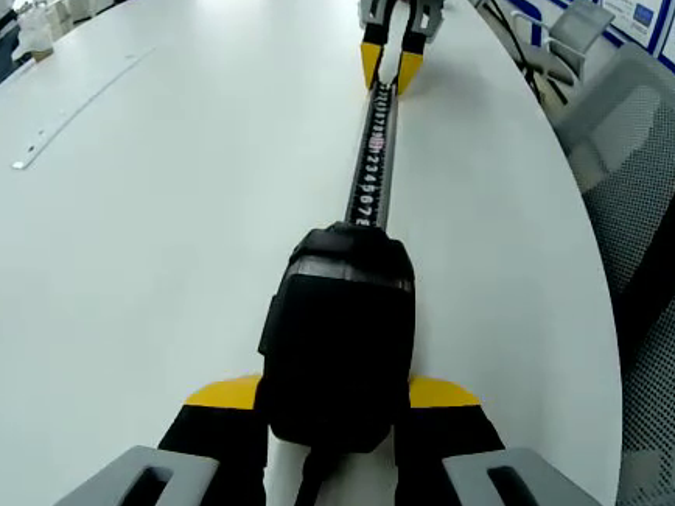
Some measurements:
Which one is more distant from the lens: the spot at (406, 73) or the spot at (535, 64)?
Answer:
The spot at (535, 64) is further.
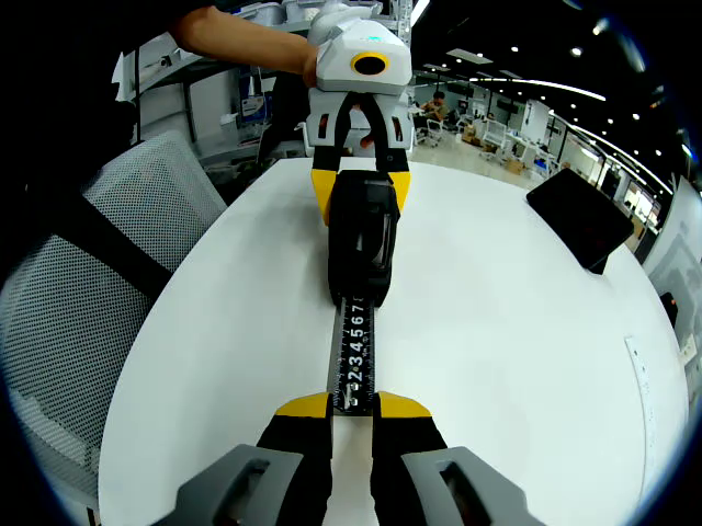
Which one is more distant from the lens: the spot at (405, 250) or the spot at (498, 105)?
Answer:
The spot at (498, 105) is further.
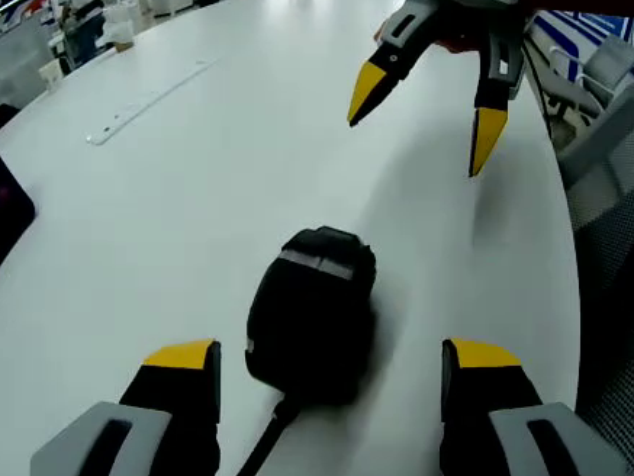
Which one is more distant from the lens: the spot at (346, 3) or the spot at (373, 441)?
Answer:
The spot at (346, 3) is further.
